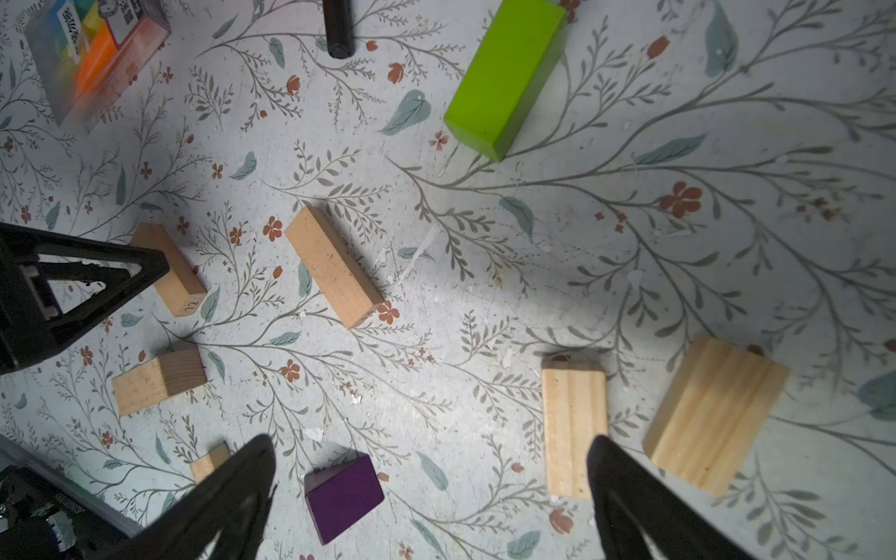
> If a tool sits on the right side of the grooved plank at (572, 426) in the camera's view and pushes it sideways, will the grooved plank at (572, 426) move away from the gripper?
No.
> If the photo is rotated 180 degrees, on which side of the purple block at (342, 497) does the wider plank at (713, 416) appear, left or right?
Left.
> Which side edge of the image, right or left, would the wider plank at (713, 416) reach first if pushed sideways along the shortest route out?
Right.
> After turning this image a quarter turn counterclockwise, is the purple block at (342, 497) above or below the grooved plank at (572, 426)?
Below.
